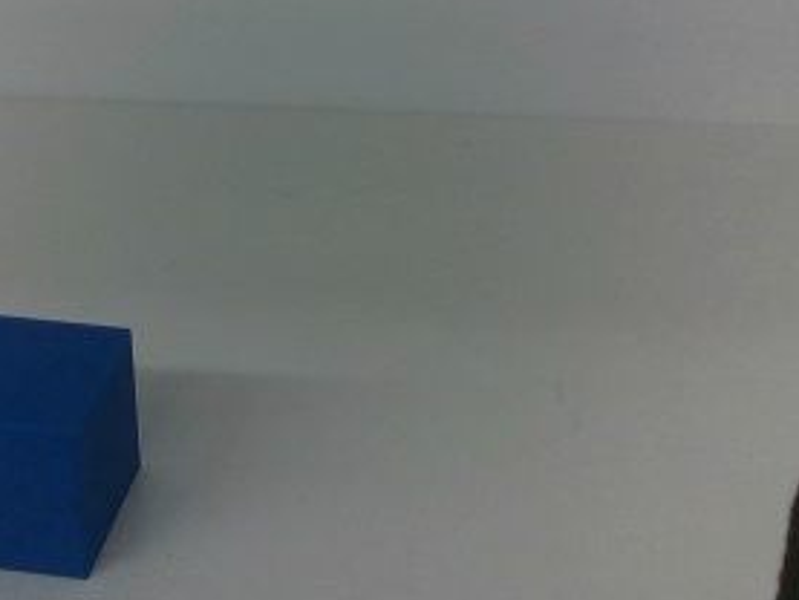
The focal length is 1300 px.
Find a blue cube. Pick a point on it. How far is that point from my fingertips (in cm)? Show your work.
Where the fingertips would meet: at (375, 577), depth ~ 11.9 cm
Blue cube: at (18, 442), depth ~ 33.8 cm
Ahead = object depth - fingertip depth = 33.8 - 11.9 = 21.9 cm
Right of the fingertips ~ -7.9 cm
Down from the fingertips ~ 2.4 cm
Straight-line distance = sqrt(ahead**2 + right**2 + down**2) = sqrt(21.9**2 + (-7.9)**2 + 2.4**2) = 23.4 cm
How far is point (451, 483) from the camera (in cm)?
39.6
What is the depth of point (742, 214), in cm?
56.0
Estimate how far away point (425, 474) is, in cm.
39.8
